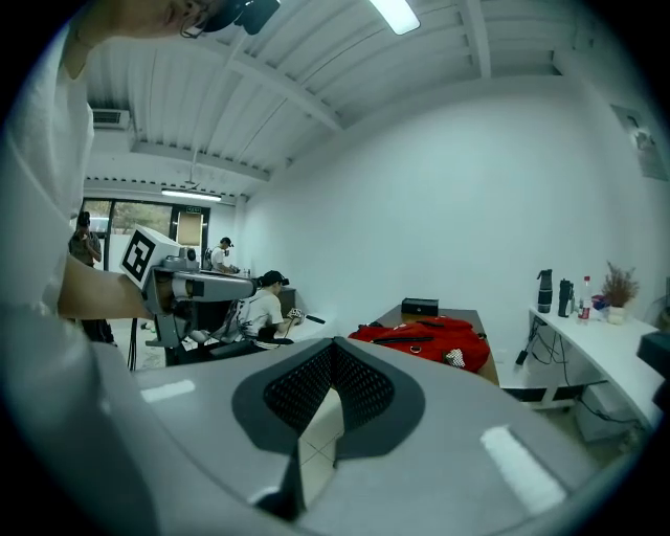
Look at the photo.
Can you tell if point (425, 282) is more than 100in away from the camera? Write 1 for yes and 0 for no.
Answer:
0
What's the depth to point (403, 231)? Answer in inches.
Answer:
47.4in, roughly.
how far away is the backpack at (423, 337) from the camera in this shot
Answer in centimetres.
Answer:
Approximately 42.5cm.
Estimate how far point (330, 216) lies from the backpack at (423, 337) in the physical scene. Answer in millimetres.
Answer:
Roughly 1539mm in a straight line.
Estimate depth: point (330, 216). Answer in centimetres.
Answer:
Somewhere near 171.2cm.
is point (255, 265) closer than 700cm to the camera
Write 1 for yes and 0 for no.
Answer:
1
